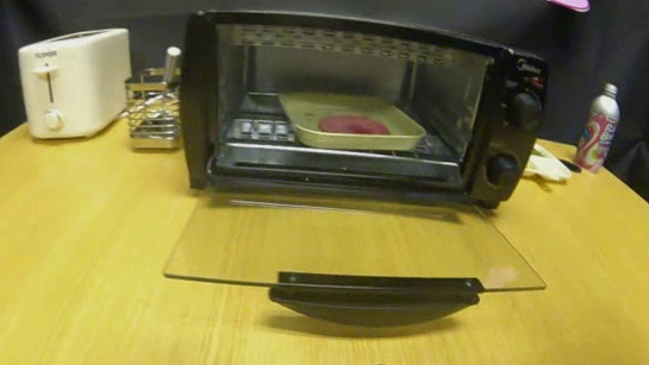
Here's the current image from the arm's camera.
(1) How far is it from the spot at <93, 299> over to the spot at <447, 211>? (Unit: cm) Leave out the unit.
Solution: 31.4
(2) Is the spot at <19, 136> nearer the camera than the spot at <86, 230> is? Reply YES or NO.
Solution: NO.
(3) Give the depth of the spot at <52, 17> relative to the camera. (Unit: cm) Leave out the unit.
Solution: 53.4
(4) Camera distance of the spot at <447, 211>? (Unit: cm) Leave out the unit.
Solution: 35.7
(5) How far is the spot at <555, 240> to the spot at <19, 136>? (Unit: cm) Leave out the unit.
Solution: 68.6
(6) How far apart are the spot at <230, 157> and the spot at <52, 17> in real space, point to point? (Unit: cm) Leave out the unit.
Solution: 59.4
